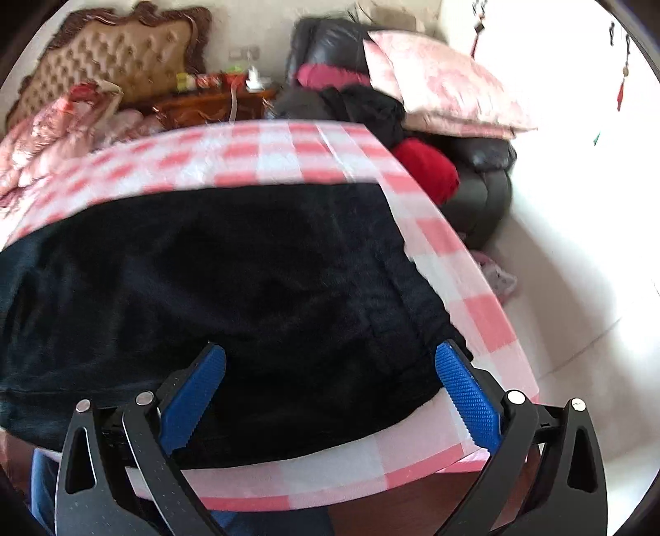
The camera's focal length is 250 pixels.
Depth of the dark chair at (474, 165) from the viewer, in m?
That's 0.758 m.
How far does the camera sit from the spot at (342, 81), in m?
Somewhere near 0.800 m.
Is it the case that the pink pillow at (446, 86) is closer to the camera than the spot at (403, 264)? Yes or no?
No.
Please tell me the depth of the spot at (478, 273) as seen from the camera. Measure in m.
Around 0.247 m.
